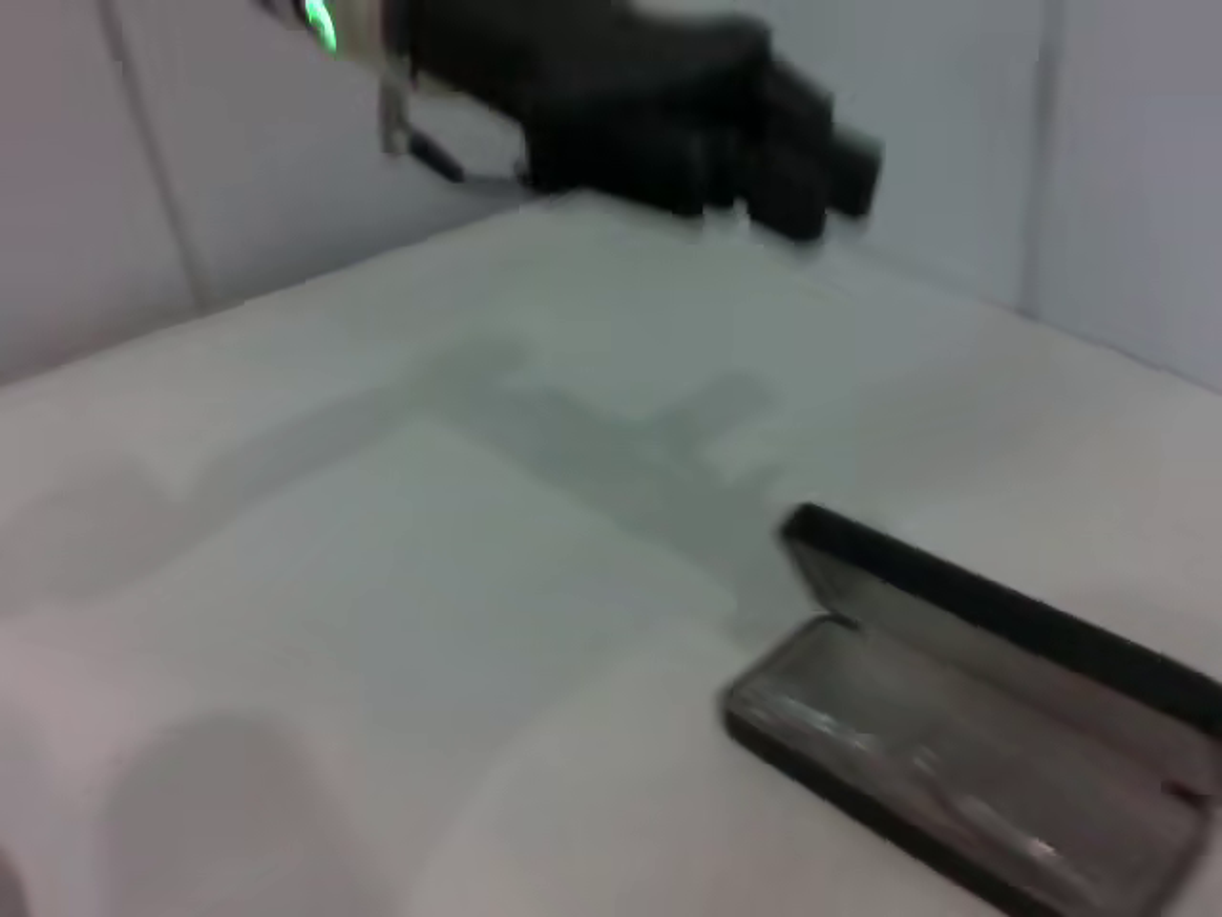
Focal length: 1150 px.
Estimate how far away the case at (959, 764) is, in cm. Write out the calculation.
Actual span ≈ 9.5 cm
Opposite edges: (919, 857), (1032, 600)
Span in pixels = √((1032 - 919)² + (857 - 600)²) = 281 px
Depth = focal length · actual span / span in pixels = 1150 · 9.5 / 281 = 38.9 cm
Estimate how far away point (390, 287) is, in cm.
79.0
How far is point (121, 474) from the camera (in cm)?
62.5
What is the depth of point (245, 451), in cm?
63.3
